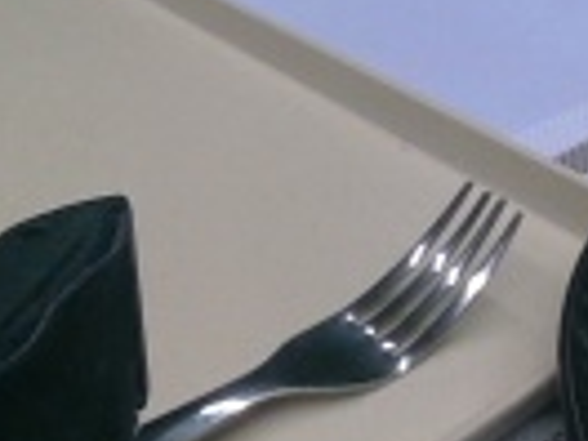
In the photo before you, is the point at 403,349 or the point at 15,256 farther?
the point at 403,349

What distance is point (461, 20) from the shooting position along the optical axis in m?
0.358

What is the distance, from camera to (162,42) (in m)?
0.357

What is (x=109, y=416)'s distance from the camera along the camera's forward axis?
8.9 centimetres

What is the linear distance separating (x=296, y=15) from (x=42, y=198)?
0.463ft

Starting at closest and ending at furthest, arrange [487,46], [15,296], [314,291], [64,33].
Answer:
[15,296], [314,291], [487,46], [64,33]

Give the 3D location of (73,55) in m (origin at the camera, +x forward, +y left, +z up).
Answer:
(0.355, 0.076, 0.059)

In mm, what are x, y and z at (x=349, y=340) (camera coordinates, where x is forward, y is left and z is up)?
(212, -13, -26)

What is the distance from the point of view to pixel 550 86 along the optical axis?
309 millimetres

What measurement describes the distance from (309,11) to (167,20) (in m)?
0.054

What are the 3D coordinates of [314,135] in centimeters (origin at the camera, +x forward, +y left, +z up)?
(29.0, -0.7, 2.5)

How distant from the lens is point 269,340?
0.719 feet

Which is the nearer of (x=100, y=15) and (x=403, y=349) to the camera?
(x=403, y=349)

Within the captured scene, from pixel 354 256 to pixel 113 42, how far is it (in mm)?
162

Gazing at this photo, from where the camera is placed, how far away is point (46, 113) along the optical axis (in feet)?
1.049

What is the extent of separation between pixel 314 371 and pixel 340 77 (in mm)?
123

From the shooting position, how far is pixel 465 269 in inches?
9.07

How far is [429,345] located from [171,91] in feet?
0.489

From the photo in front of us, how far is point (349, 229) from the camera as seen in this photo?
25.0 cm

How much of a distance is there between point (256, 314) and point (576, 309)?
0.076 metres

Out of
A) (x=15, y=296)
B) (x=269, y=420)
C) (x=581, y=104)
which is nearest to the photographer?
(x=15, y=296)

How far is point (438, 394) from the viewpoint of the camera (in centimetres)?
19.8

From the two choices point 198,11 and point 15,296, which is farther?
point 198,11
